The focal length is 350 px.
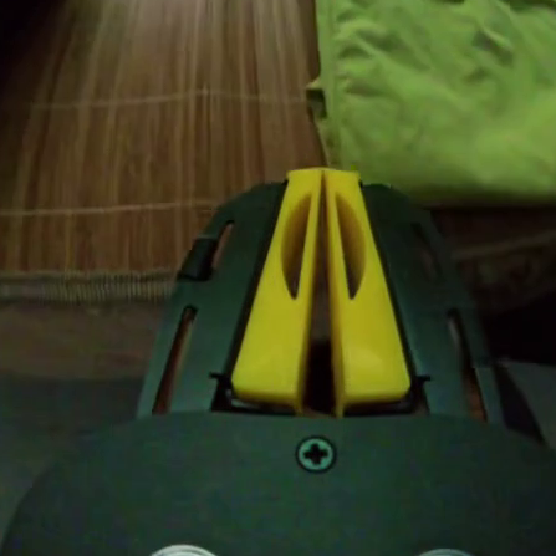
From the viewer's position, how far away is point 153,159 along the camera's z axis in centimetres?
21.3

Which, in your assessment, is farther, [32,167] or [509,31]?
[509,31]

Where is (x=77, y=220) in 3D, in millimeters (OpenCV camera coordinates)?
(-128, -30, 204)

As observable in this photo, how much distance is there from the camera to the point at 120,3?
0.217 meters

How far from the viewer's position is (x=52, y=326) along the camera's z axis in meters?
0.199

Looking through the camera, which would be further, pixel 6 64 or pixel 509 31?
pixel 509 31

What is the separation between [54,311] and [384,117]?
0.258 metres

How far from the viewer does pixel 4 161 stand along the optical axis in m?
0.198

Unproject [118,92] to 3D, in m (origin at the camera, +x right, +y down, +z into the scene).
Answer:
(-0.118, -0.125, 0.213)

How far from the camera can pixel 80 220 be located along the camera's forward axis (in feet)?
0.670

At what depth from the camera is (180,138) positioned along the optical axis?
8.52 inches

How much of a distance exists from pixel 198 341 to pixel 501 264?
27.0 cm

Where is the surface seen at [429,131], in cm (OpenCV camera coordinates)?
(11.4, -10.5, 22.8)

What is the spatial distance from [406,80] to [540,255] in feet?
0.662

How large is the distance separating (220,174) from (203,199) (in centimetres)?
2.0

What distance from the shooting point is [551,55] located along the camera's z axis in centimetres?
27.1

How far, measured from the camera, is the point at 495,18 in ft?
0.857

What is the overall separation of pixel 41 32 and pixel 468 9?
42.1 cm

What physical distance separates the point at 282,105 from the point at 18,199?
20.0 cm

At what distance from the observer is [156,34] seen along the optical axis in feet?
0.721
